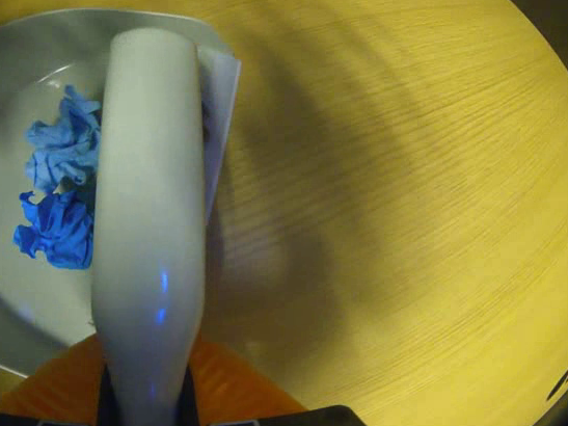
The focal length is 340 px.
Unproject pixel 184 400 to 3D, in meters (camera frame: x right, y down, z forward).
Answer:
(-0.024, 0.066, 0.085)

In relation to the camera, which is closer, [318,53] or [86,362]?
[86,362]

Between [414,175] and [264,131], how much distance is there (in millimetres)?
100

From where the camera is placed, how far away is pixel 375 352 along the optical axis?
189 mm

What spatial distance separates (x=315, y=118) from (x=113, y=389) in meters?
0.180

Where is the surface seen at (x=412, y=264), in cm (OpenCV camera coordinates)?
(8.4, 3.4, 19.6)

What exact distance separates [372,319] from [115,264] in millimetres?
158

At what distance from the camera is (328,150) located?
191 mm

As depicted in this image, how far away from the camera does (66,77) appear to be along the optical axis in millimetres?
145

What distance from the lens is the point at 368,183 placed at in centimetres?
19.3

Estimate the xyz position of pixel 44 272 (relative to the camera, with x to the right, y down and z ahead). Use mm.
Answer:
(-128, 40, 144)

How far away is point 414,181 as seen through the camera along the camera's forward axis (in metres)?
0.200

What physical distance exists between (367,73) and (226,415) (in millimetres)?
217

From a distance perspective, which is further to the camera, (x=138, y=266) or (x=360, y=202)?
(x=360, y=202)

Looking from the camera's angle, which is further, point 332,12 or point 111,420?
point 332,12

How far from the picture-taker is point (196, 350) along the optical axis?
0.375ft

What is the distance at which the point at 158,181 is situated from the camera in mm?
93

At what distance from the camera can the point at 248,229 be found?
0.179m

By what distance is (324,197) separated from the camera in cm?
18.8

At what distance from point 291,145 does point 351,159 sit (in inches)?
1.47
